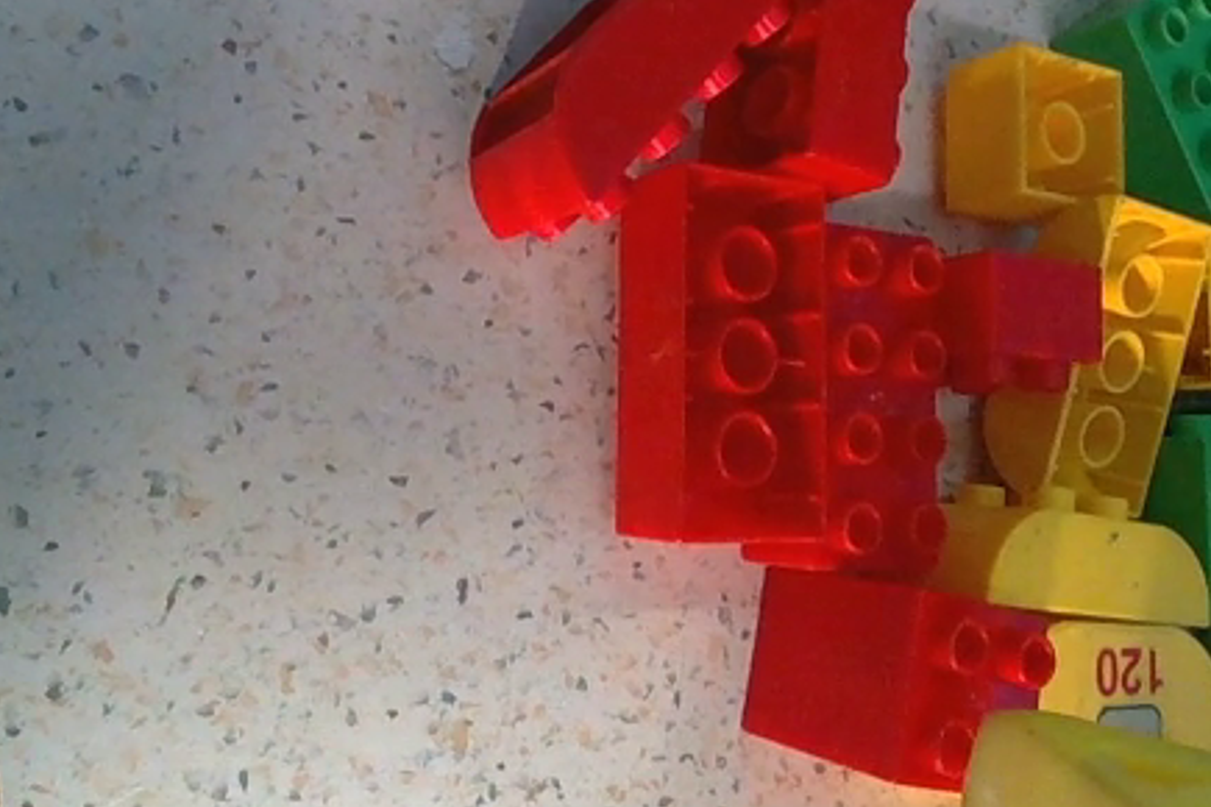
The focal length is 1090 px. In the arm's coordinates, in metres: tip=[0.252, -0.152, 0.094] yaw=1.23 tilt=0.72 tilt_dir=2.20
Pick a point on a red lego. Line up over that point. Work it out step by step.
Red lego: pixel (599, 107)
Where the gripper would land: (236, 639)
Error right in the image ≈ 0.045 m
Error up in the image ≈ 0.082 m
Image right, in the arm's axes = (cos(yaw), sin(yaw)) = (cos(1.23), sin(1.23)) = (0.334, 0.942)
Image up, in the arm's axes = (-sin(yaw), cos(yaw)) = (-0.942, 0.334)
Move = error right · image right + error up · image up = 0.045 · (0.334, 0.942) + 0.082 · (-0.942, 0.334) = (-0.062, 0.070) m
New position = tip + move = (0.252, -0.152) + (-0.062, 0.070) = (0.190, -0.082) m
Distance to move = √((-0.062)² + 0.070²) = 0.094 m
Already lined up (within 0.02 m)? 0.094 ≥ 0.02, so no
